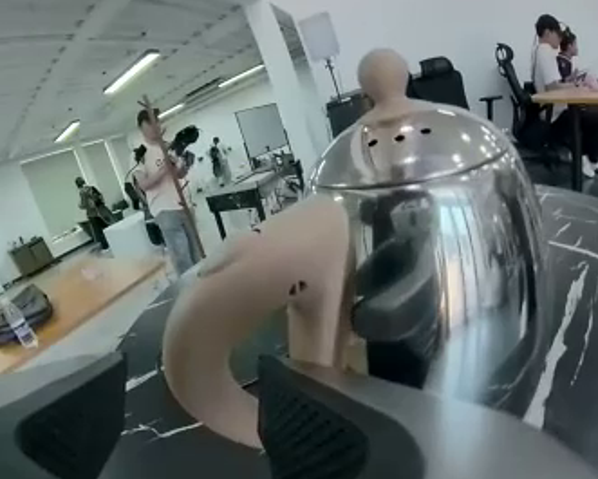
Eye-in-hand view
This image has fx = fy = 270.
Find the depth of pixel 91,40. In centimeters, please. Depth: 170.7 cm.
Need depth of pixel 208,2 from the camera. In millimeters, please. 2366 mm, roughly.
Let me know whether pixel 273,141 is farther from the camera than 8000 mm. no
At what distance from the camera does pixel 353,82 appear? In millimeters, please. Roughly 3209 mm from the viewpoint.
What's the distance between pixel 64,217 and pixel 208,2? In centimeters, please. Close to 527.9 cm.
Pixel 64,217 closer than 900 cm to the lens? yes
